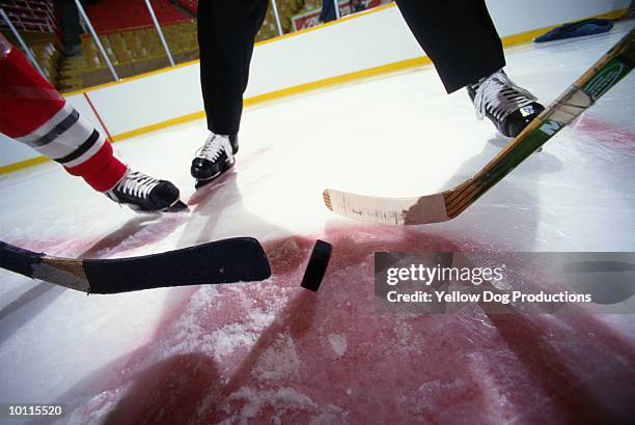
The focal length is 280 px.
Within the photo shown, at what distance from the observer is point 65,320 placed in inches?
21.3

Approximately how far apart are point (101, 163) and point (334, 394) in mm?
941

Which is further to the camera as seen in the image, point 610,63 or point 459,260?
point 459,260

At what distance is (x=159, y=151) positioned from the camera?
6.00ft

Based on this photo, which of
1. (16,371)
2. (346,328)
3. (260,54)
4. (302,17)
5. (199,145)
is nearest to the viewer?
(346,328)

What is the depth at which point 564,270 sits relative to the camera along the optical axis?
1.34ft

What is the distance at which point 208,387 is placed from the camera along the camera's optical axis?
360mm

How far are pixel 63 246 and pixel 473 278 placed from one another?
1.08 meters

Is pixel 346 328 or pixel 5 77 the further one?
pixel 5 77

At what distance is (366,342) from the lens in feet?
1.21

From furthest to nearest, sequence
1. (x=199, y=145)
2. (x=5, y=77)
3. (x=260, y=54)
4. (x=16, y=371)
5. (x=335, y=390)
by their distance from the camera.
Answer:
(x=260, y=54)
(x=199, y=145)
(x=5, y=77)
(x=16, y=371)
(x=335, y=390)

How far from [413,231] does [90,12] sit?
1112 cm

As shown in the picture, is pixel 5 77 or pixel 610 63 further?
pixel 5 77

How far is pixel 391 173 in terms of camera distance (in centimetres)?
81

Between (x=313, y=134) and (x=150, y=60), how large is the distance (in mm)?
6961

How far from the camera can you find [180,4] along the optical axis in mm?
7754

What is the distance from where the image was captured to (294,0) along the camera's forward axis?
270 inches

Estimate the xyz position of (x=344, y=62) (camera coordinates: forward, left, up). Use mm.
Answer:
(2834, -275, 1500)

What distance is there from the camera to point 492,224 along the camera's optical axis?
52 cm

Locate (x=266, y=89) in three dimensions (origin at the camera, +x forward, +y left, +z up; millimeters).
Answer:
(2900, 526, 1259)

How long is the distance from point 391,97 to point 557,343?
5.14 feet

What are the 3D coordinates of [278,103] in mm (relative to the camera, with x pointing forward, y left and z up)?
(2537, 348, 980)

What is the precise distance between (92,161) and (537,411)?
43.8 inches
